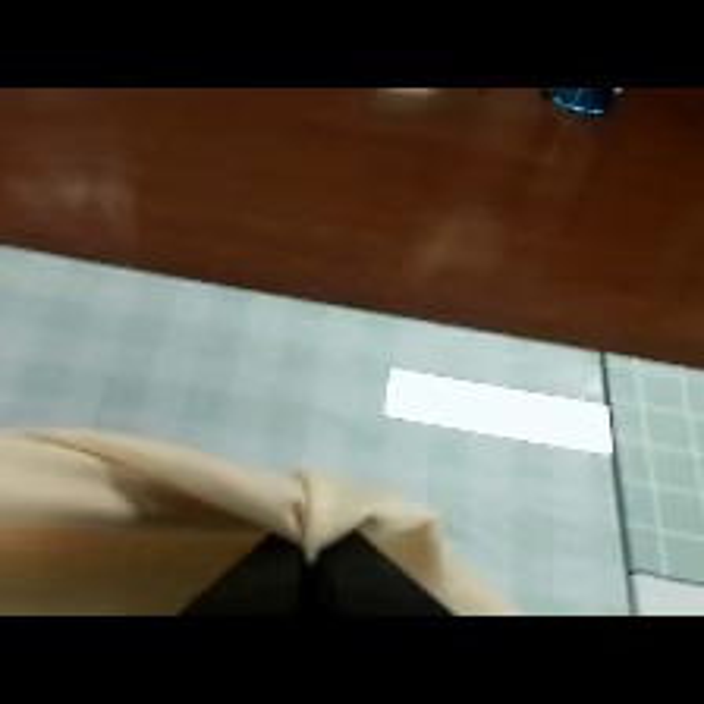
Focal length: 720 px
The distance between the lens and the spot at pixel (674, 275) is 81.6cm.
Seen from the camera, the spot at pixel (259, 344) lies at a depth of 72.1cm.
From where the picture was taken, the spot at pixel (454, 359) is about 73.3cm away.
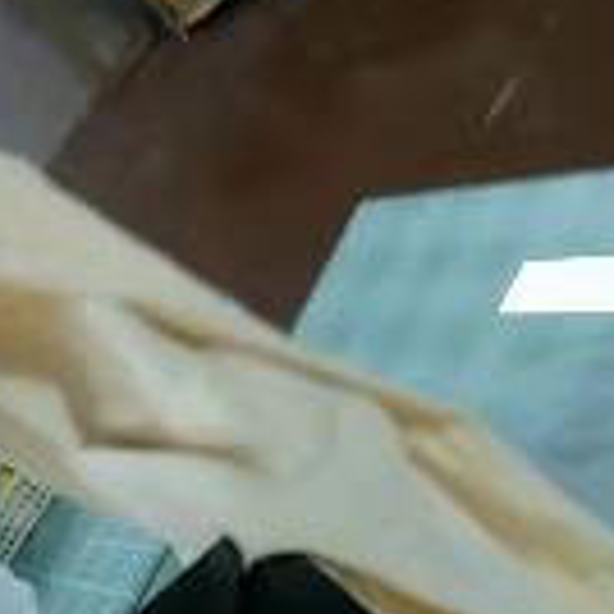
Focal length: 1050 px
The distance between the lens and the spot at pixel (6, 542) is 108.3cm.
Seen from the camera, the spot at pixel (350, 240) lies at a depth of 100.2cm.
From where the picture was taken, the spot at pixel (25, 538) is about 108.7cm away.
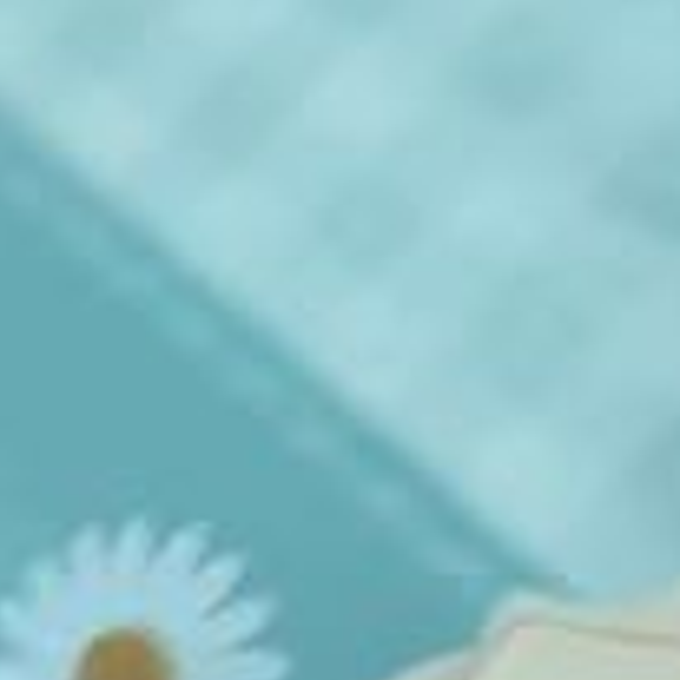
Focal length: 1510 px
The distance between the lens and the spot at pixel (280, 452) is 43.0cm.
Seen from the camera, the spot at pixel (201, 227) lies at a depth of 46.8cm.
From where the picture was taken, the spot at pixel (531, 359) is about 42.2cm away.
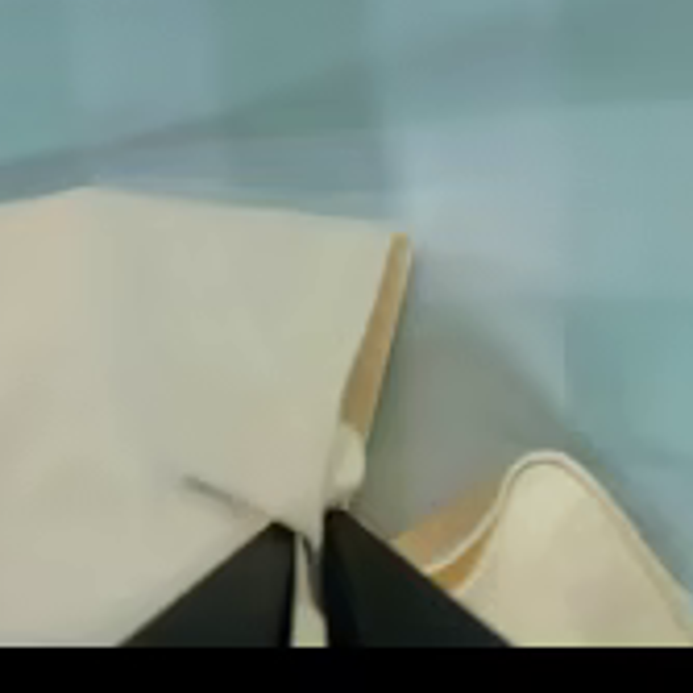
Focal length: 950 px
The distance between the lens and the spot at pixel (363, 68) is 21.5cm.
Seen from the camera, the spot at pixel (375, 524) lies at a depth of 25.0cm.
From where the picture was taken, the spot at pixel (305, 163) is about 22.5cm away.
